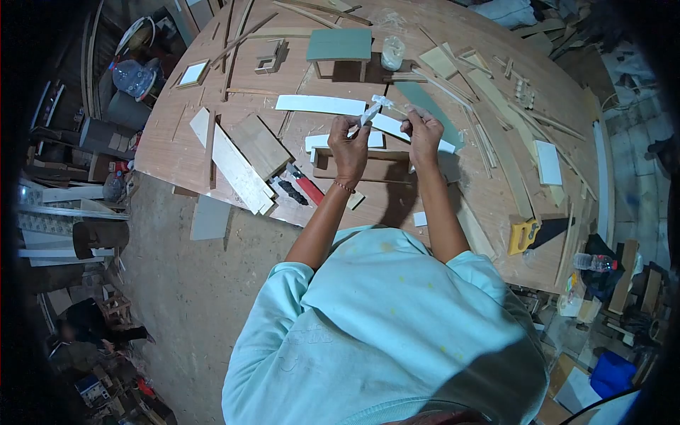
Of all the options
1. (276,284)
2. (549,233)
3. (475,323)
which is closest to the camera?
(475,323)

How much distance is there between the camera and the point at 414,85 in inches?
22.03

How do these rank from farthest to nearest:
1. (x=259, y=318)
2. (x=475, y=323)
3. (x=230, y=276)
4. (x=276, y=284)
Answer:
1. (x=230, y=276)
2. (x=276, y=284)
3. (x=259, y=318)
4. (x=475, y=323)

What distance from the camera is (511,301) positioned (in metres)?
0.206

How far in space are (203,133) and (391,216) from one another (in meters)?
0.646

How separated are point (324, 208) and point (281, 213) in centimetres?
25.1

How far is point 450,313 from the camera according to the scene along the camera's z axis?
212 mm

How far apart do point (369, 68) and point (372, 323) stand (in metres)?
0.691

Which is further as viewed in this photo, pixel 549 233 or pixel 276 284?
pixel 549 233

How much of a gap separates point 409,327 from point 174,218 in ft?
6.449

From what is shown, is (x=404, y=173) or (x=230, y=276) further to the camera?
(x=230, y=276)

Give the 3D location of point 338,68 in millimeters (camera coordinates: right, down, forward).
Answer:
(-42, -482, 572)

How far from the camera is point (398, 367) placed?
16.8cm

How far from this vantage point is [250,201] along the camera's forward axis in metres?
0.554

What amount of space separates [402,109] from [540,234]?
61.8cm

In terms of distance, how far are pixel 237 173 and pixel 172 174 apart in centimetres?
34.3

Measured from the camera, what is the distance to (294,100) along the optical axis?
0.567 meters

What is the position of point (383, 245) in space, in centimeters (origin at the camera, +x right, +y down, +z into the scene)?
(5.3, 4.2, 35.7)

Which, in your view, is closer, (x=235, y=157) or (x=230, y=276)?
(x=235, y=157)

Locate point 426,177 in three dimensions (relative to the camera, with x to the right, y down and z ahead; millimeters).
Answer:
(125, -72, 346)

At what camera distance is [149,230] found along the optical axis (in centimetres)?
141.5

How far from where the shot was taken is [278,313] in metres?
0.245

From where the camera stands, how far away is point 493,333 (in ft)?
0.572
